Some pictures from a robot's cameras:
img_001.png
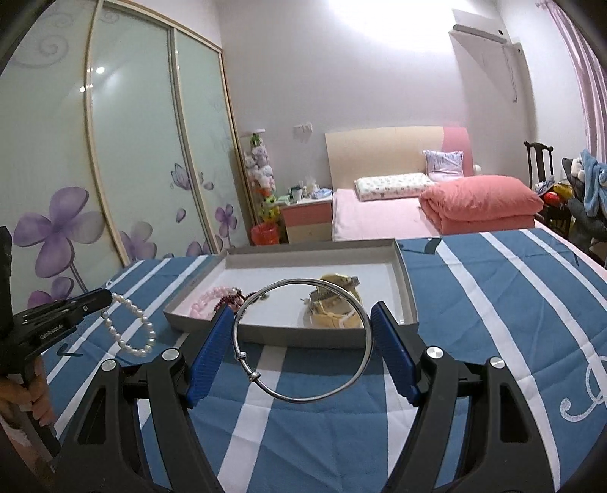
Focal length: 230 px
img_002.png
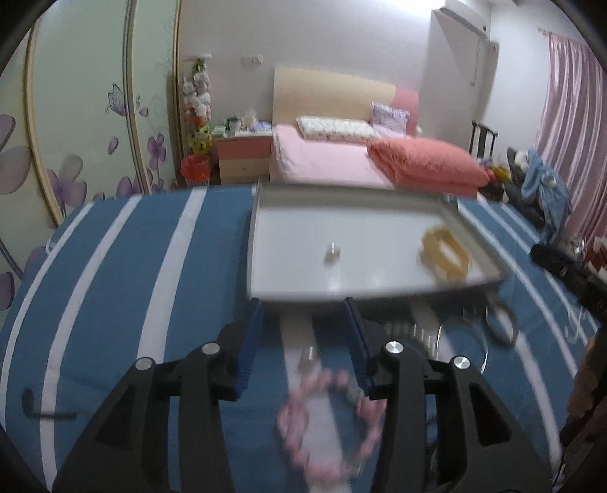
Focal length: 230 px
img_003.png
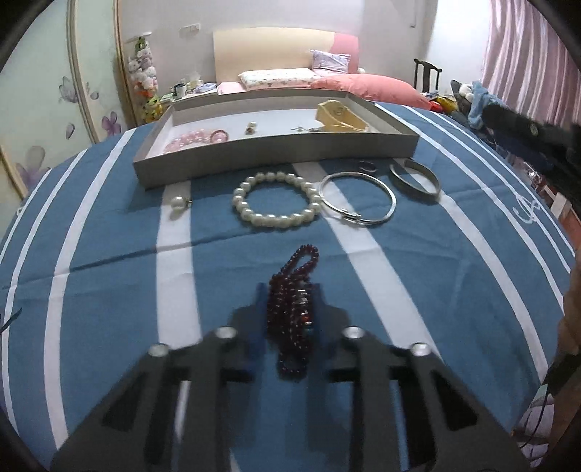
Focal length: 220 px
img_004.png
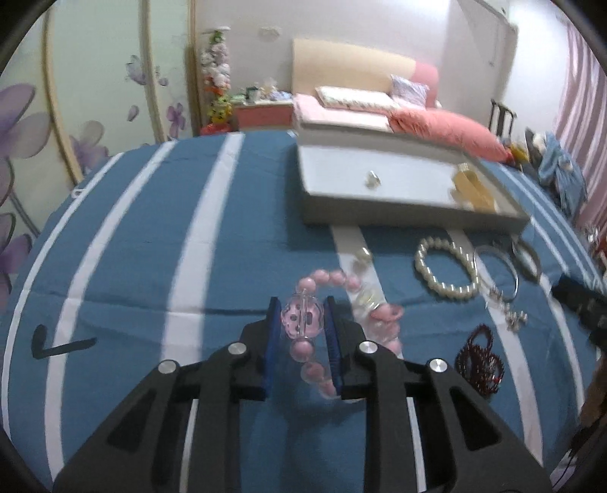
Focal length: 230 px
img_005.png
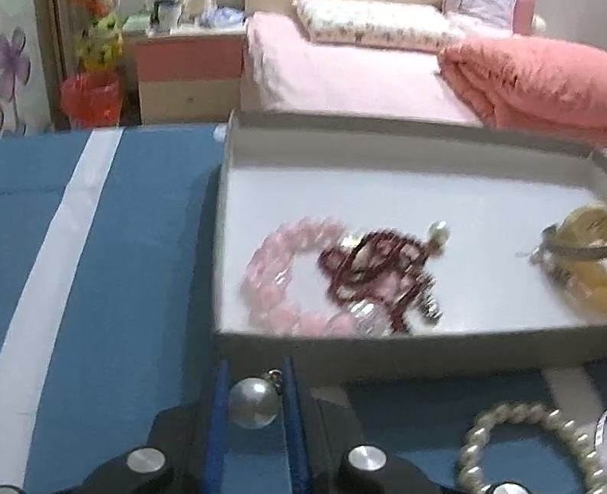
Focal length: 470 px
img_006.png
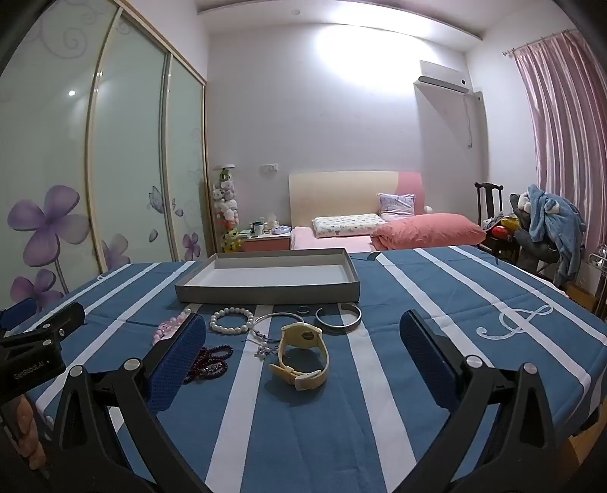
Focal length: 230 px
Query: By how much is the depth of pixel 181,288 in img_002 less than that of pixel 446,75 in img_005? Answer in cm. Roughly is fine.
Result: 125 cm
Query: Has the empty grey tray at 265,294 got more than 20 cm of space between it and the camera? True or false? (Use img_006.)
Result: true
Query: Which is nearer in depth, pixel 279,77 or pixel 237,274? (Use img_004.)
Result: pixel 237,274
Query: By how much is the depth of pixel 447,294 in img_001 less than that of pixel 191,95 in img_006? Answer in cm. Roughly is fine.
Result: 151 cm
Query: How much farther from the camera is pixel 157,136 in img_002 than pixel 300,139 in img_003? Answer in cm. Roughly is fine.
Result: 112 cm
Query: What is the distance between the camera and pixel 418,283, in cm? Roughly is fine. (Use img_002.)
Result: 25 cm
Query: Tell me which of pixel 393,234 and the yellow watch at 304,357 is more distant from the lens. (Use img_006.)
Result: pixel 393,234
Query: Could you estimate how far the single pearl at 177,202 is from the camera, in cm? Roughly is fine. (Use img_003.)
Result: 17 cm
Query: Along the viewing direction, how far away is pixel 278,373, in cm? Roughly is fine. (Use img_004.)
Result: 12 cm
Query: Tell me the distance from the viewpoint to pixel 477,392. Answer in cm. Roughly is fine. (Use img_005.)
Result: 20 cm
